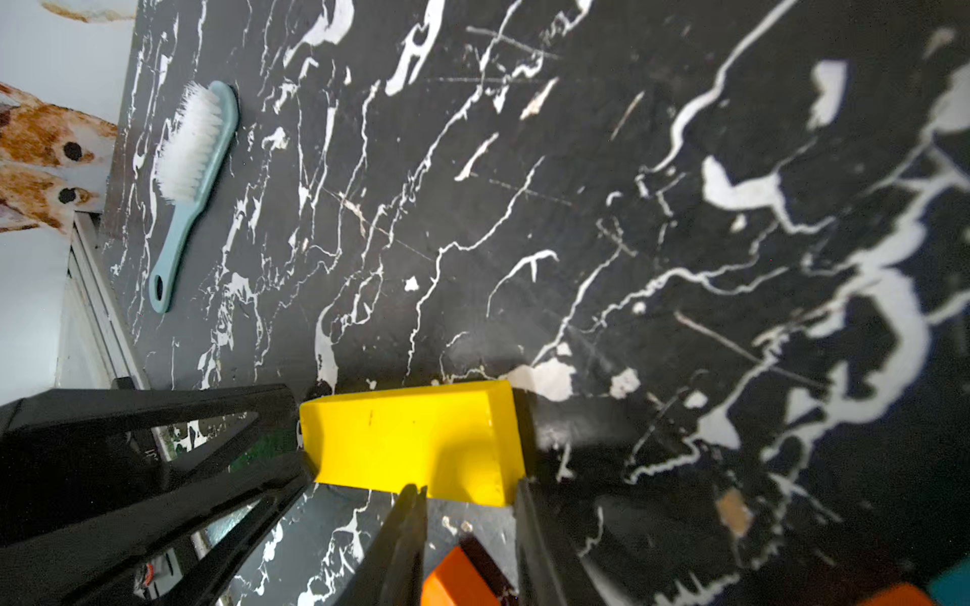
The estimated depth of the pale teal brush from the camera is 182 millimetres.
Measured at the fingertips, my distance to the yellow block is 19 millimetres.
From the hand camera's perspective, the pale teal brush is offset from the gripper centerline by 77 millimetres up.
From the hand's current position, the pale teal brush is to the left.
